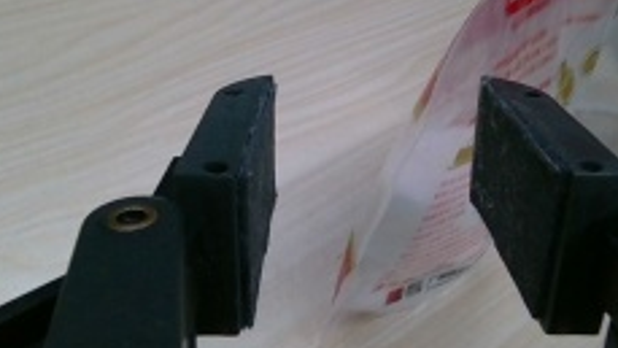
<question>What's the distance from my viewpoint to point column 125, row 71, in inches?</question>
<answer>Approx. 12.7 in</answer>
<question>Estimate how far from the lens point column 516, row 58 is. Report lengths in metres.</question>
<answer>Approx. 0.158 m</answer>
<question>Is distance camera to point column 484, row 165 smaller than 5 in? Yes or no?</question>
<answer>Yes</answer>
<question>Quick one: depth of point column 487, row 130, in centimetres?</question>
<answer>Approx. 10.5 cm</answer>
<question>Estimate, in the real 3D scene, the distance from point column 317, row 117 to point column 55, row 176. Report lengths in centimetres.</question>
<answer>Approx. 13.6 cm</answer>
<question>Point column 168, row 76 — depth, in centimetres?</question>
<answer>Approx. 32.7 cm</answer>
